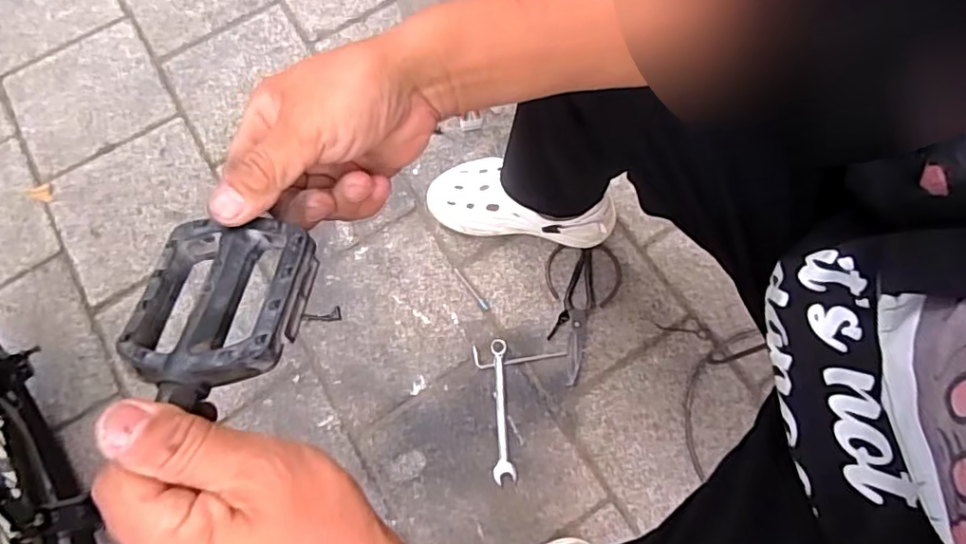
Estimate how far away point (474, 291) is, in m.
0.912
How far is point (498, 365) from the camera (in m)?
0.848
